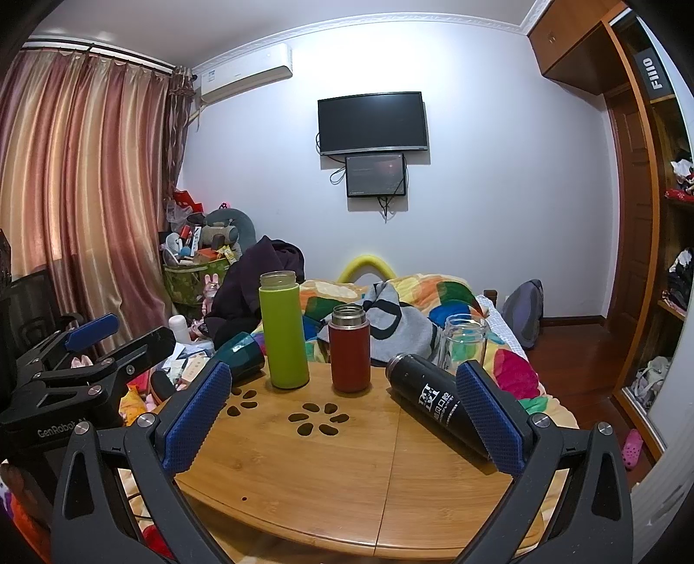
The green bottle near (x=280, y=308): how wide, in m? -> I'd estimate 0.059 m.
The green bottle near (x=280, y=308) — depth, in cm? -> Its depth is about 37.4 cm.
